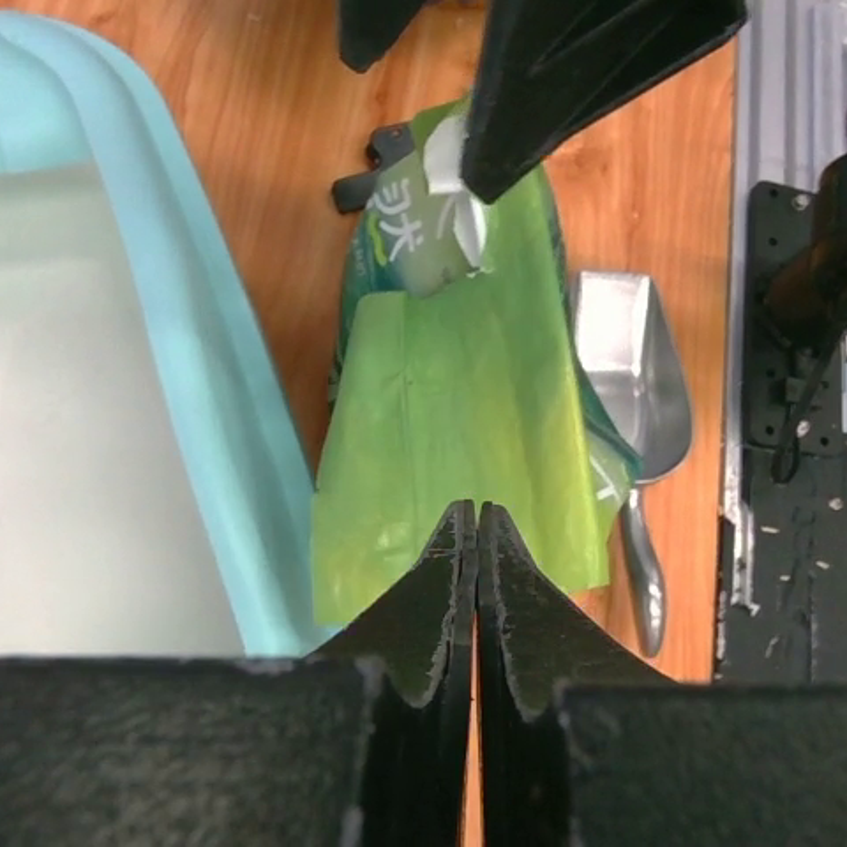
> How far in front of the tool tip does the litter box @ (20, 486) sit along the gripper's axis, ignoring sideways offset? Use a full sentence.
The along-axis distance from the fingertips to the litter box works out to 5.9 inches.
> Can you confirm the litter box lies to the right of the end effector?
No
